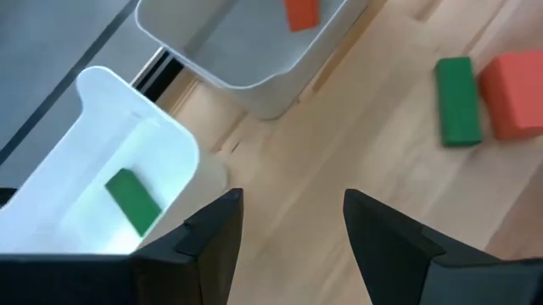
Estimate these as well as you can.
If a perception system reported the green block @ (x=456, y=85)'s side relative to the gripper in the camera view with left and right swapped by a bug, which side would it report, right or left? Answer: Left.
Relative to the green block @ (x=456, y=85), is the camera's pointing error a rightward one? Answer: No.
